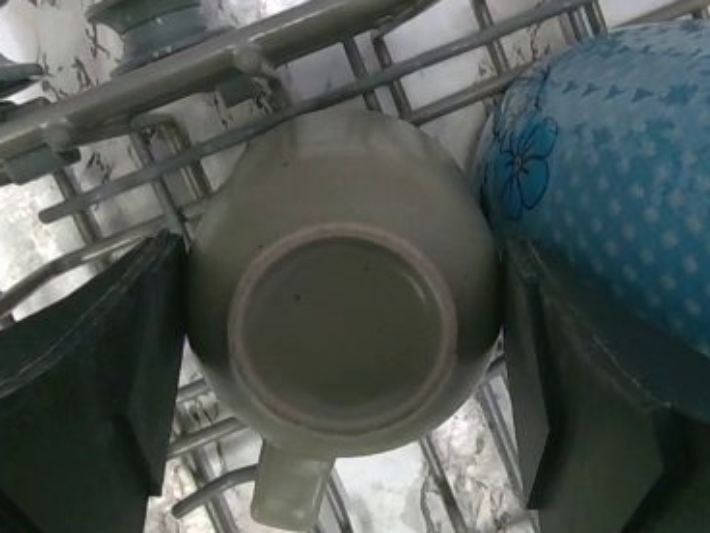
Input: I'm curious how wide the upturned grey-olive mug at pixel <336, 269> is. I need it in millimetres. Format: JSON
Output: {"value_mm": 56}
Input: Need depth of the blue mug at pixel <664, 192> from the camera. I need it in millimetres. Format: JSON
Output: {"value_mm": 117}
